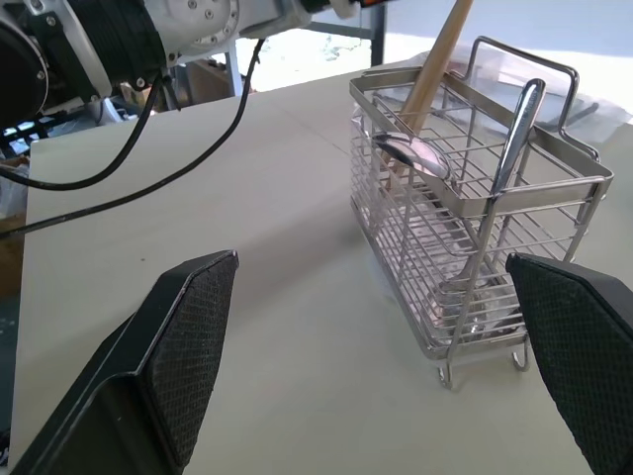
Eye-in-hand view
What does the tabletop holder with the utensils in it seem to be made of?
It seems to be made of metal wire.
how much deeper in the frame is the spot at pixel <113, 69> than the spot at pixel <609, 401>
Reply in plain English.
0.179 m.
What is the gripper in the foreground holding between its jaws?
Nothing
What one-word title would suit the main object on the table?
Basket
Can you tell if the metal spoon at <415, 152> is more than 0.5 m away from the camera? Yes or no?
no
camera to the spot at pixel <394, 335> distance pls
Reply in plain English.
It's about 0.292 m away.
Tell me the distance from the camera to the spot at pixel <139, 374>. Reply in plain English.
Looks like 0.057 m.
